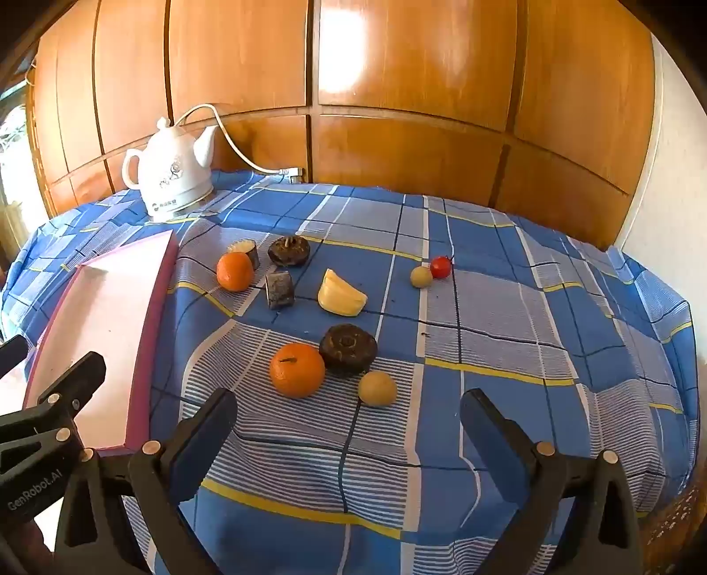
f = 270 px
At a constant speed, which of the dark round fruit at x=347, y=348 or the cherry tomato at x=440, y=266 would the camera reach sooner if heading straight for it? Answer: the dark round fruit
Would it be a mistake to say the cherry tomato at x=440, y=266 is farther from the camera than the dark round fruit at x=347, y=348? Answer: no
